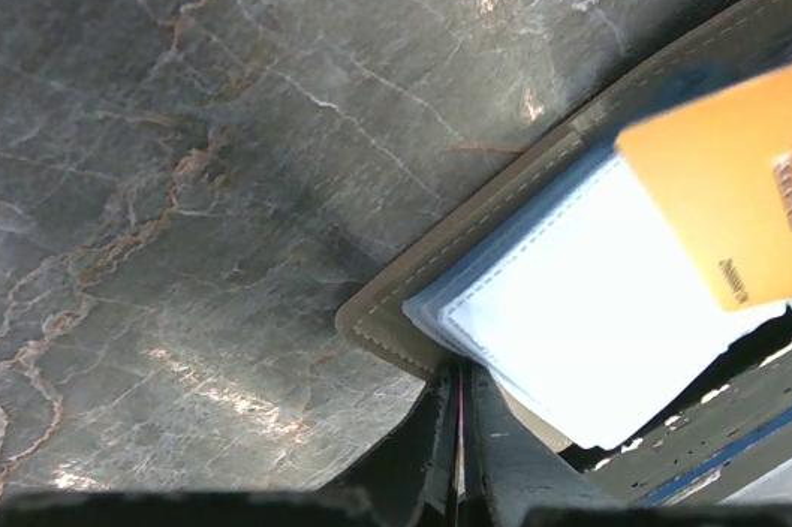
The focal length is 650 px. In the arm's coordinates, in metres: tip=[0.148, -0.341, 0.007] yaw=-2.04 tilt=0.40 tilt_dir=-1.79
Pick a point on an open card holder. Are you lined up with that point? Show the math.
Open card holder: at (387, 325)
Where the gripper would land: (454, 364)
Gap right in the image ≈ -0.015 m
Gap up in the image ≈ 0.021 m
Image right, in the arm's axes = (cos(yaw), sin(yaw)) = (cos(-2.04), sin(-2.04)) = (-0.452, -0.892)
Image up, in the arm's axes = (-sin(yaw), cos(yaw)) = (0.892, -0.452)
Move = gap right × image right + gap up × image up = -0.015 × (-0.452, -0.892) + 0.021 × (0.892, -0.452) = (0.026, 0.004) m
New position = tip + move = (0.148, -0.341) + (0.026, 0.004) = (0.174, -0.337) m
Length of the move = √(0.026² + 0.004²) = 0.026 m
Lined up (within 0.02 m)? 0.026 ≥ 0.02, so no
